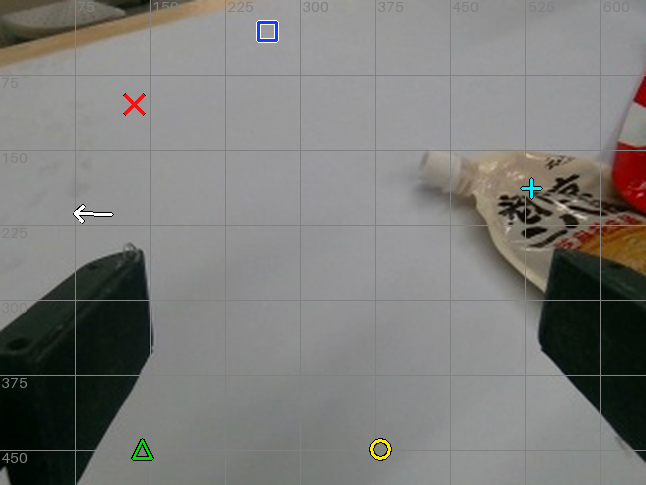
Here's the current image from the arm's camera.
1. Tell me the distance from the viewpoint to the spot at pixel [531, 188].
23.5 cm
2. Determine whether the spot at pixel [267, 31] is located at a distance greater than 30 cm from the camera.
yes
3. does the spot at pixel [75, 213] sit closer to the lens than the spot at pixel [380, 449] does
no
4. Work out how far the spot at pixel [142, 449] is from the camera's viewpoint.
14.9 cm
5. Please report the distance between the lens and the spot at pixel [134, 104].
29.3 cm
